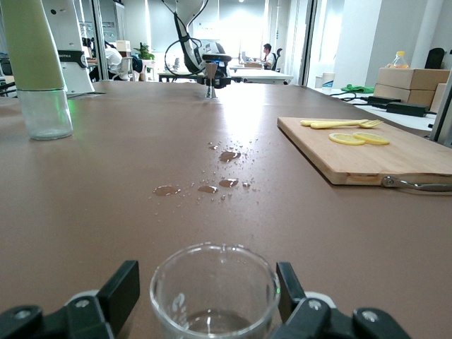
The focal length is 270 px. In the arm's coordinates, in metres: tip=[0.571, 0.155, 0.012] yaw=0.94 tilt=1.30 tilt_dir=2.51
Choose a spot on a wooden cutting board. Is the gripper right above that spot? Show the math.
Wooden cutting board: pixel (367, 167)
Where the gripper would land: (210, 295)
Offset right in the image ≈ 0.190 m
Offset up in the image ≈ 0.188 m
Image right, in the arm's axes = (cos(yaw), sin(yaw)) = (cos(0.94), sin(0.94)) = (0.590, 0.808)
Image up, in the arm's axes = (-sin(yaw), cos(yaw)) = (-0.808, 0.590)
Move = offset right · image right + offset up · image up = 0.190 · (0.590, 0.808) + 0.188 · (-0.808, 0.590) = (-0.040, 0.264) m
Goal = tip + move = (0.571, 0.155) + (-0.040, 0.264) = (0.531, 0.419) m
Length of the move = √((-0.040)² + 0.264²) = 0.267 m
Lined up (within 0.02 m)? 0.267 ≥ 0.02, so no
